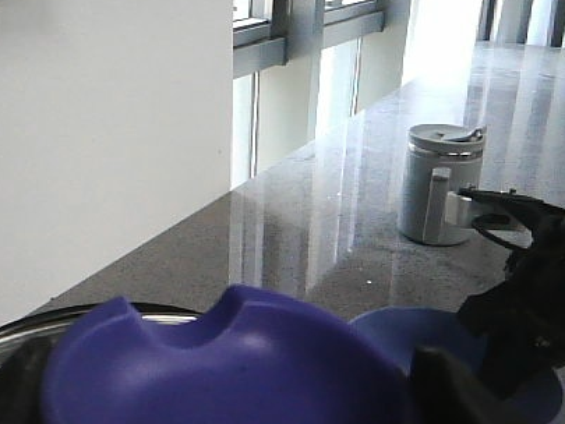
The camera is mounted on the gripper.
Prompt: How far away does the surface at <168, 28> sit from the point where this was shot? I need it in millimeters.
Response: 720

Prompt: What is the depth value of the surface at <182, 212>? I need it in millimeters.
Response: 829

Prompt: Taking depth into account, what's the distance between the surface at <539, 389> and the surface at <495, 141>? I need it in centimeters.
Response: 78.3

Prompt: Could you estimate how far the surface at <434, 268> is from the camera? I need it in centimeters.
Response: 75.7

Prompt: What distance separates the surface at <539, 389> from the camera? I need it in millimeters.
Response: 500

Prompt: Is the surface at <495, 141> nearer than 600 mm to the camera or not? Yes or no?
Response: No

